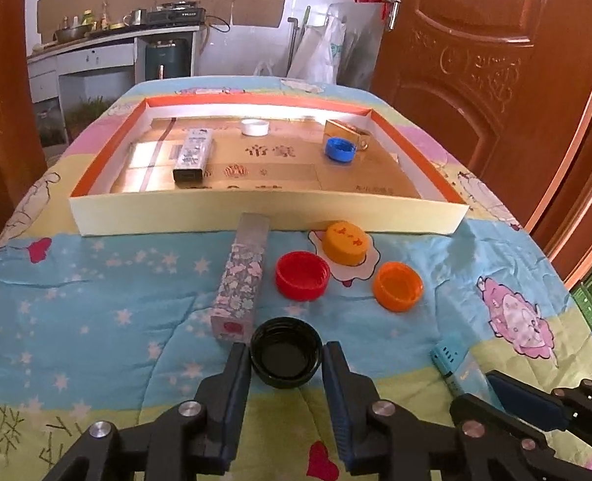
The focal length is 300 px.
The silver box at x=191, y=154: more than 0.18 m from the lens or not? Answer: yes
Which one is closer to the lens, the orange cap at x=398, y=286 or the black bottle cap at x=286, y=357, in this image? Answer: the black bottle cap
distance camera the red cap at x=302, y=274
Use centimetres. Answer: 17.3 cm
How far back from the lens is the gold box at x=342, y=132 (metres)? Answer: 0.324 m
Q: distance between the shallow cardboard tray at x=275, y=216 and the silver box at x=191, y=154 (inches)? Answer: 4.2 in
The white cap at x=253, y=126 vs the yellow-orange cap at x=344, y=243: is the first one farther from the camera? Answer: yes
